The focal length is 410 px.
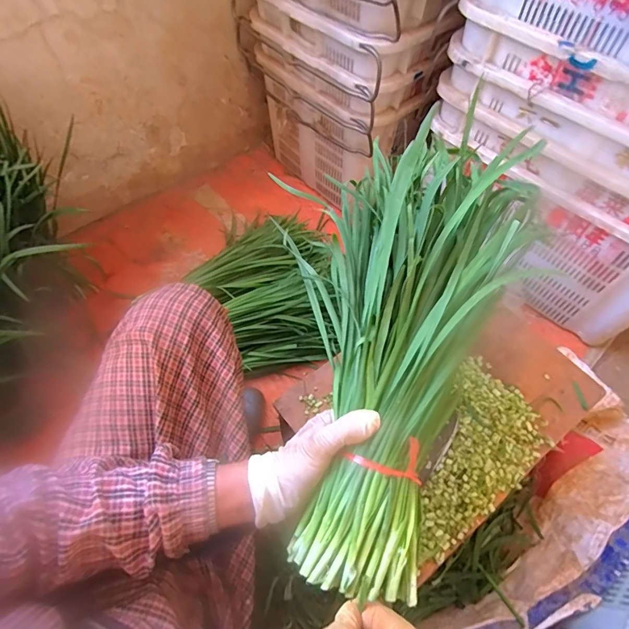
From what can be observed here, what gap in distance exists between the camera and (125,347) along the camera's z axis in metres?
0.472

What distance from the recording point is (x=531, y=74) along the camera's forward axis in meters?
0.737

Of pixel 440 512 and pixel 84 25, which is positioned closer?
pixel 440 512

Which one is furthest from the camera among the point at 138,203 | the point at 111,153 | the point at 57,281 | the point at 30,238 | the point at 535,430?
the point at 138,203

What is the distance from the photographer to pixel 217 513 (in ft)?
1.210

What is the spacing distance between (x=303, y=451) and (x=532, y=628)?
53.2 centimetres

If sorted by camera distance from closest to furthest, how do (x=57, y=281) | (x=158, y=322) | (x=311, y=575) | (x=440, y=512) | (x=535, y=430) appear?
(x=311, y=575) < (x=158, y=322) < (x=440, y=512) < (x=535, y=430) < (x=57, y=281)

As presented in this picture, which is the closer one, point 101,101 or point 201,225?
point 101,101

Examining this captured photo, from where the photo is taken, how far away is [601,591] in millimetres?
618

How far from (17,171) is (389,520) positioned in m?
0.801

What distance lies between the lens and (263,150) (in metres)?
1.337

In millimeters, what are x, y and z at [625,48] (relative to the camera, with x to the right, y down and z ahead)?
(475, -407, 622)

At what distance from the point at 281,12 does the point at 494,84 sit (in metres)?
0.498

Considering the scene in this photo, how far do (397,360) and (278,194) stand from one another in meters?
0.941

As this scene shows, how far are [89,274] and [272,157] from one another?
680 millimetres

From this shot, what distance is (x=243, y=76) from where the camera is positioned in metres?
1.164

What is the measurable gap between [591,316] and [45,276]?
4.053 feet

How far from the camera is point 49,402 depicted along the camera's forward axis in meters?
0.805

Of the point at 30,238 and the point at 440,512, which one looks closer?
the point at 440,512

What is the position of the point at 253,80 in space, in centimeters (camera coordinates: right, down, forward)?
(-17.9, -68.3, 118.9)

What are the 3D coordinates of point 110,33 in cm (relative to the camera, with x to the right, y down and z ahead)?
(-43.6, -60.2, 87.2)

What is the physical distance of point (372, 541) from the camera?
0.342 metres

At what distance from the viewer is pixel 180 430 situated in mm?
485
